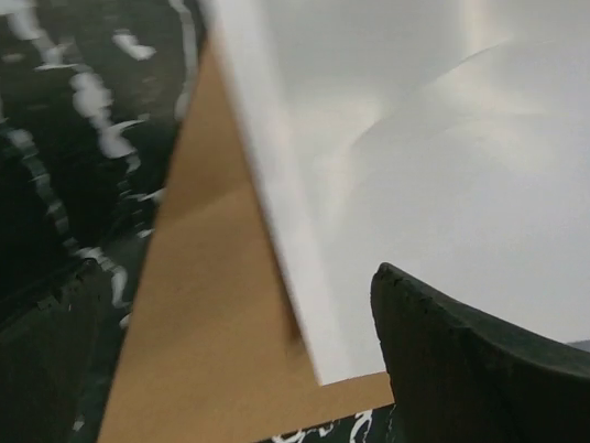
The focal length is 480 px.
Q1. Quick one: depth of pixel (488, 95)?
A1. 0.256m.

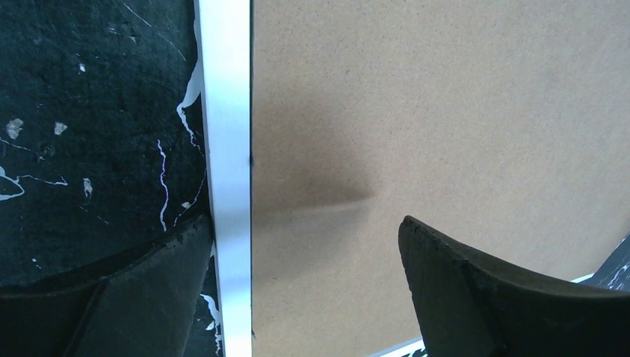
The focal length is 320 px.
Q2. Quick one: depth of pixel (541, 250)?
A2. 0.308m.

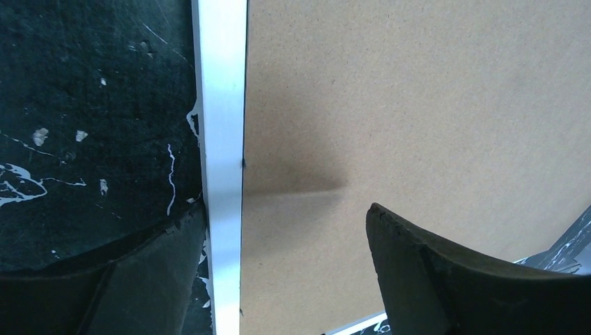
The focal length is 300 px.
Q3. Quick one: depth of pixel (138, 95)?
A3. 0.109m.

